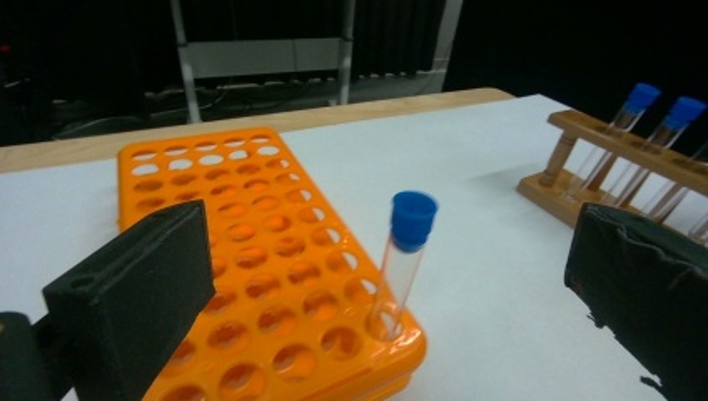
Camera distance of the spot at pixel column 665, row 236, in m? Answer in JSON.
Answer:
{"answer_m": 0.068}
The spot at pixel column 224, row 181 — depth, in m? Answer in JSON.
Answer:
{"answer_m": 0.257}
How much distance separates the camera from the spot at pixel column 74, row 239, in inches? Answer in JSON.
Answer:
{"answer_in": 10.3}
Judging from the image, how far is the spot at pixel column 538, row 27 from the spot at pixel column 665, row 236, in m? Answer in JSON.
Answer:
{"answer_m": 1.361}
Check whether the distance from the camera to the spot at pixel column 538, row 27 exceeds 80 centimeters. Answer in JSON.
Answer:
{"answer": true}
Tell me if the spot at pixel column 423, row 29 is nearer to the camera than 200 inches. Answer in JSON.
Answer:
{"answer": true}
